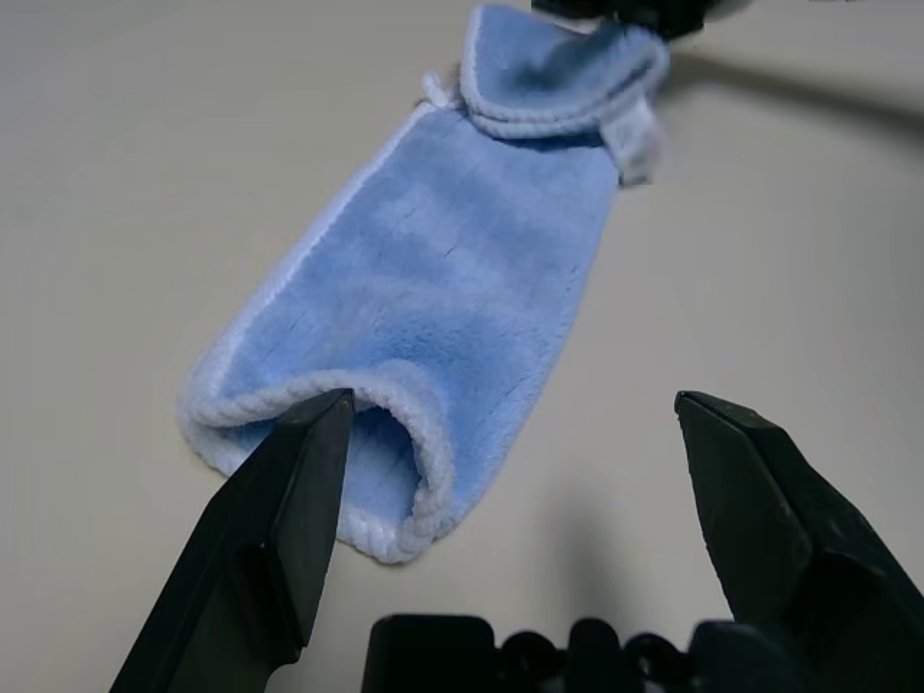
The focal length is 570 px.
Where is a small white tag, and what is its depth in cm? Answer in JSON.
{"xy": [633, 136], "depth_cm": 21.7}
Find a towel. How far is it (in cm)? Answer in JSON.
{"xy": [498, 231], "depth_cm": 19.2}
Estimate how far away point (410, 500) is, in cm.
15.4
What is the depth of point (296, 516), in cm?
8.2
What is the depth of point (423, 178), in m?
0.200
